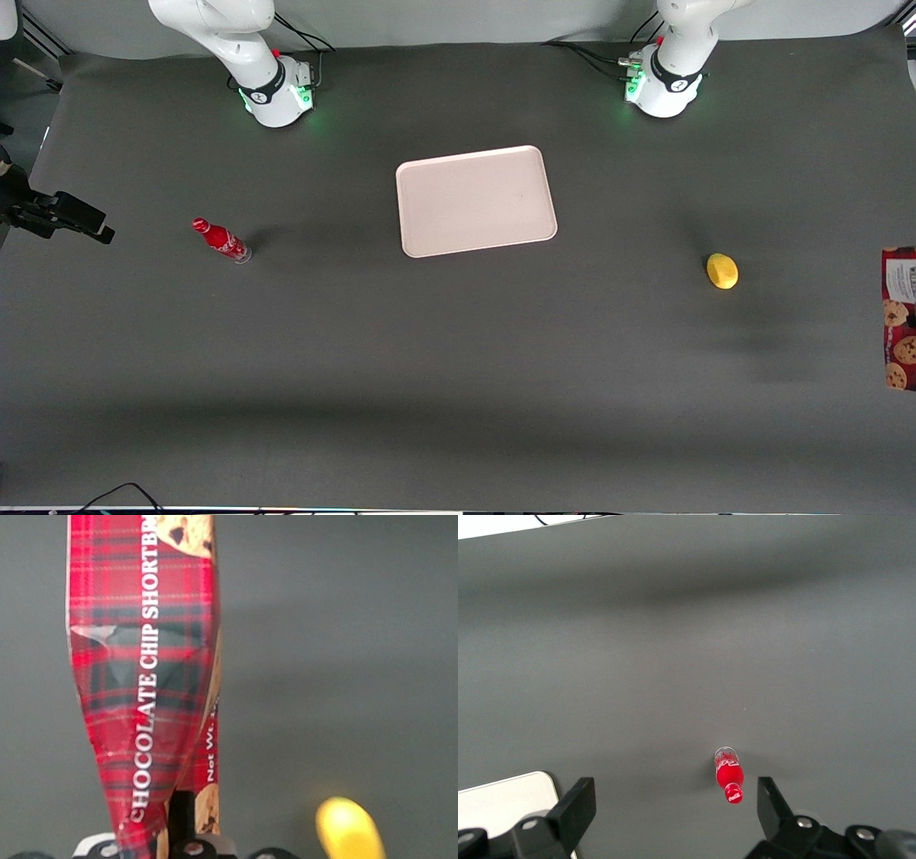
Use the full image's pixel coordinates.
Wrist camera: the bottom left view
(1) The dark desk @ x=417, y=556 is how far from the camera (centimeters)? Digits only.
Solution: 42.2
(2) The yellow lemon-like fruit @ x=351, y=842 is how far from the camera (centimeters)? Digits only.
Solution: 43.3
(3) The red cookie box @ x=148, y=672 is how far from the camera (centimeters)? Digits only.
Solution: 10.1
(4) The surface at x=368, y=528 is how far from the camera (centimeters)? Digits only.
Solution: 41.4
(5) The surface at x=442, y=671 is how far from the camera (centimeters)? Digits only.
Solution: 44.4
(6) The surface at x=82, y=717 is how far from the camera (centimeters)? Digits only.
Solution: 42.0
